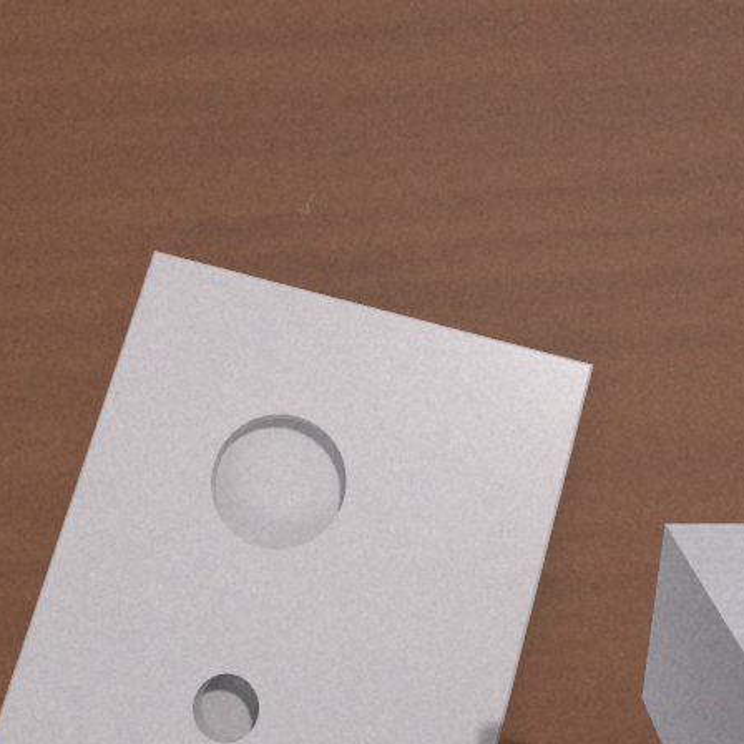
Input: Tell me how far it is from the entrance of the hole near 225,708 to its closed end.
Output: about 0.007 m
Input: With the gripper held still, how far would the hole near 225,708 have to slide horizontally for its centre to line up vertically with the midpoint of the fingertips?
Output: about 0.020 m
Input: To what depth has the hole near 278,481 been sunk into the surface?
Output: about 0.004 m
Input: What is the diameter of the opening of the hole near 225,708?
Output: about 0.011 m
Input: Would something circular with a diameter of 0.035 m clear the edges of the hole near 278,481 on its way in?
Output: no
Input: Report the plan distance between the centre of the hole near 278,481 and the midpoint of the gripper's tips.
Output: about 0.022 m
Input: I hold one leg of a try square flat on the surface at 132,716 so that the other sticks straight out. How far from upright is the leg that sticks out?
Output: about 0°
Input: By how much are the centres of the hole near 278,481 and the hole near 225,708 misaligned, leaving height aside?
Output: about 0.038 m
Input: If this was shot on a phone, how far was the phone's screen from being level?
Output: about 13°
